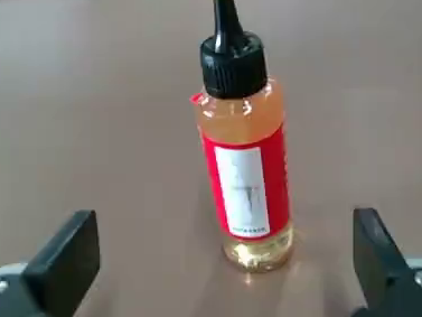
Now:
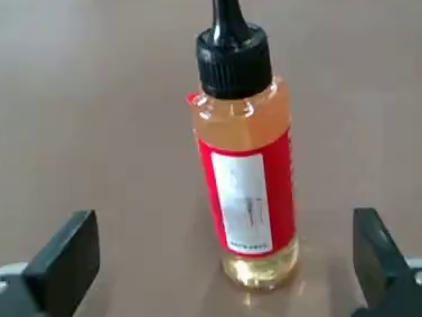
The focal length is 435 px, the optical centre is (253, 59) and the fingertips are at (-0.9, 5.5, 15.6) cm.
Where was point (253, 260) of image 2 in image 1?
[252, 243]
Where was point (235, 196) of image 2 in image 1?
[236, 186]
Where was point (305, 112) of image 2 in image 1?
[296, 109]
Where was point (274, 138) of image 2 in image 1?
[270, 132]
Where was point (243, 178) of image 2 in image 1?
[243, 169]
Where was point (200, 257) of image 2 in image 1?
[202, 243]
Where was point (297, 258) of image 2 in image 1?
[292, 240]
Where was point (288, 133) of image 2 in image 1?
[282, 128]
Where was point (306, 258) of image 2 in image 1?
[300, 240]
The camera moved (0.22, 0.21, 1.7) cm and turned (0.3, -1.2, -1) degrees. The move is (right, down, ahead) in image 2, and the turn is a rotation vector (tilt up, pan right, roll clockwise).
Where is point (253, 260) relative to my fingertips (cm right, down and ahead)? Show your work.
Same point in image 1: (252, 243)
Lens distortion: small
With the camera's turn undone = (252, 243) rotated by (-0.3, 1.2, 1) degrees = (258, 246)
Shift in y = 246 - 260 = -14 px
Pixels from centre = 246 - 59 = 187 px
Depth = (focal length · move down - pixels from centre · move ahead) / shift = (435 · 0.21 - 187 · 1.7) / (-14) = (91.35 - 317.9) / (-14) = -226.55 / (-14) = 16.2 cm
Right of the camera = (x - centre x) · depth / focal length = (253 - 253) · 16.2 / 435 = 0.0 cm
Down from the camera = (y - centre y) · depth / focal length = (260 - 59) · 16.2 / 435 = 7.5 cm
From the fingertips = (right, down, depth) - fingertips = (0.0, 7.5, 16.2) - (-0.9, 5.5, 15.6) = (0.9, 2.0, 0.6) cm
Between the fingers? no
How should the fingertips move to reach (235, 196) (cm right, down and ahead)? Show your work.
Same point in image 1: (236, 186)
Lens distortion: small
With the camera's turn undone = (236, 186) rotated by (-0.3, 1.2, 1) degrees = (243, 188)
Shift in x = 243 - 235 = 8 px, too small to triangulate
Depth by eye ≈ 14.3 cm
Right of the camera = (x - centre x) · depth / focal length = (235 - 253) · 14.3 / 435 = -0.6 cm
Down from the camera = (y - centre y) · depth / focal length = (196 - 59) · 14.3 / 435 = 4.5 cm
From the fingertips = (right, down, depth) - fingertips = (-0.6, 4.5, 14.3) - (-0.9, 5.5, 15.6) = (0.3, -1.0, -1.3) cm
Between the fingers? maybe
